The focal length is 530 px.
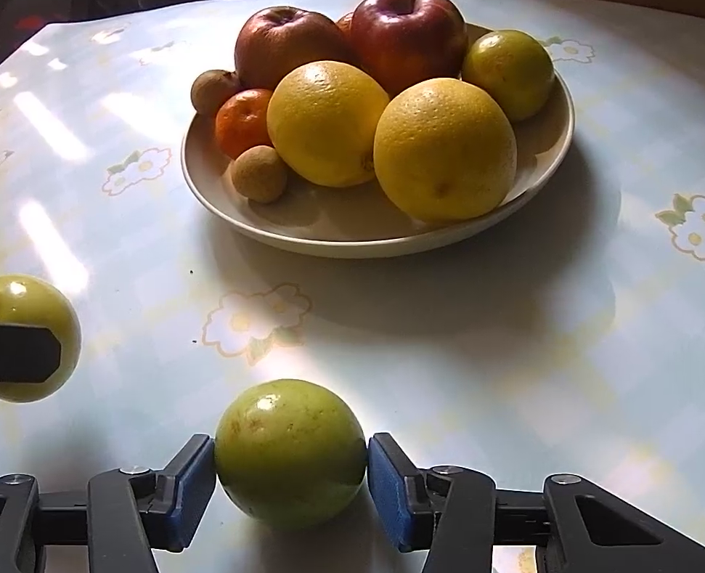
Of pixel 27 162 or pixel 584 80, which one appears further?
pixel 27 162

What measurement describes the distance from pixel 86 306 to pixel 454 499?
21.3 cm

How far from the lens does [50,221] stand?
0.287m

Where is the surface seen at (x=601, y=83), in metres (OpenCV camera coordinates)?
(0.150, -0.121, 0.283)

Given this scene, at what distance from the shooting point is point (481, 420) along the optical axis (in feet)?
0.572

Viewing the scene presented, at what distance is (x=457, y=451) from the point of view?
0.555 ft

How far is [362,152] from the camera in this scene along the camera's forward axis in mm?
216

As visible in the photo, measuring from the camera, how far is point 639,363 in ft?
0.574

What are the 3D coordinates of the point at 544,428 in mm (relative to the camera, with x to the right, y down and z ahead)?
(65, 46, 168)

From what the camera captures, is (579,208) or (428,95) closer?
(428,95)

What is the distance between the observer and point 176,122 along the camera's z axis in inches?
12.77

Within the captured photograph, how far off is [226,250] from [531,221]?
0.448 feet

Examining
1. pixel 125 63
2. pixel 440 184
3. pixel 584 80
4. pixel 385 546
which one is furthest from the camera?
pixel 125 63

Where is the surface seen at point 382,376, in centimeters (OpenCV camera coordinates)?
(1.1, 3.2, 19.1)

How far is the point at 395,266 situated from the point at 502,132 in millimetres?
69

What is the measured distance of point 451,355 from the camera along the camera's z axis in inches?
7.56

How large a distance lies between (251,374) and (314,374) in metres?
0.025

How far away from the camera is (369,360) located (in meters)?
0.196

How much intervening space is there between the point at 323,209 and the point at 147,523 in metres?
0.180

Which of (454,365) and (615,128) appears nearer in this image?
(454,365)

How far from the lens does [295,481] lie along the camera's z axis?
0.390 ft

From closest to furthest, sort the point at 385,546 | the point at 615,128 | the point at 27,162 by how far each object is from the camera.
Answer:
the point at 385,546 < the point at 615,128 < the point at 27,162

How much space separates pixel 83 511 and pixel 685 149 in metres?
0.294
